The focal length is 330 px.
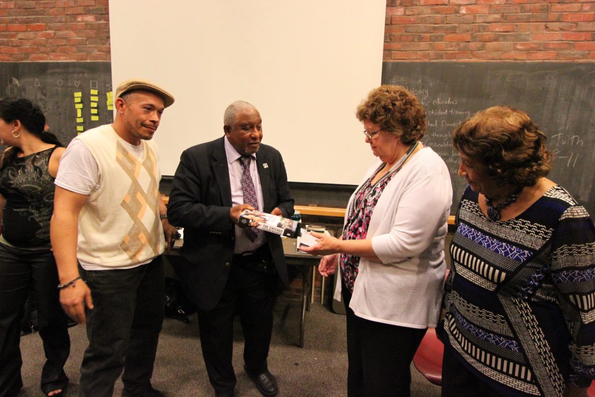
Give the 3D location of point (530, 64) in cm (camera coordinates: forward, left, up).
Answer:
(260, -184, 106)

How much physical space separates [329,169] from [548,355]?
218 centimetres

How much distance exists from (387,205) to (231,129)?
871 millimetres

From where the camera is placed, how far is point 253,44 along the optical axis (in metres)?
2.83

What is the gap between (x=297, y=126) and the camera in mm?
2914

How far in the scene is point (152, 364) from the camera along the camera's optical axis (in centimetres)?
184

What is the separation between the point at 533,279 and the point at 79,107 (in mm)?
3806

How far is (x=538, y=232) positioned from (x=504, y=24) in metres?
2.46

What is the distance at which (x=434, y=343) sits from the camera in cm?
175

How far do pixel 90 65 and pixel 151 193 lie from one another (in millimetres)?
2366

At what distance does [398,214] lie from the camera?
3.74ft

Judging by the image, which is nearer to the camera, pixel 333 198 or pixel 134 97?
pixel 134 97

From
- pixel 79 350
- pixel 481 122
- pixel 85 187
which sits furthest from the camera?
pixel 79 350

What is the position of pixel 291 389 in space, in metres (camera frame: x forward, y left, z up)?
(2.08, 0.04, -1.21)

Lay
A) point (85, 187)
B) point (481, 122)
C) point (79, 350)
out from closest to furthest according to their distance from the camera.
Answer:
point (481, 122)
point (85, 187)
point (79, 350)

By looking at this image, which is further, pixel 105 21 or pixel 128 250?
pixel 105 21

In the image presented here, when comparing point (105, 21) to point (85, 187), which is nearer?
point (85, 187)

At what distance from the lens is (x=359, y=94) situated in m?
2.78

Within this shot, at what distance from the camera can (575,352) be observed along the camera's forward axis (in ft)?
2.95

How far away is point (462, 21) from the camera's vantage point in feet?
8.70

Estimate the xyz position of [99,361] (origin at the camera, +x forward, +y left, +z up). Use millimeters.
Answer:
(1470, 887, -730)

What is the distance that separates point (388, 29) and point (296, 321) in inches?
104

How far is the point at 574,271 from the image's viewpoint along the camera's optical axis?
0.86m
